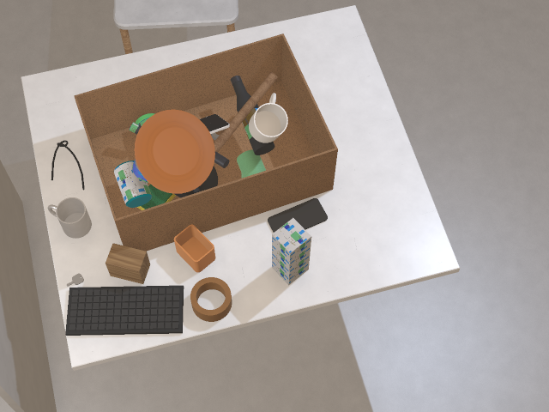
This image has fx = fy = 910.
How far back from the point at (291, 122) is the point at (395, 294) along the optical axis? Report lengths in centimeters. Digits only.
56
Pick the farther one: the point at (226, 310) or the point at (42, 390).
point at (42, 390)
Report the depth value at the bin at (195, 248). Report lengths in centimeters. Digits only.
246
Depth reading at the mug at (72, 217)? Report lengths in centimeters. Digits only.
250
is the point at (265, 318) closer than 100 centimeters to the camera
nope
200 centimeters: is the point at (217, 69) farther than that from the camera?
yep
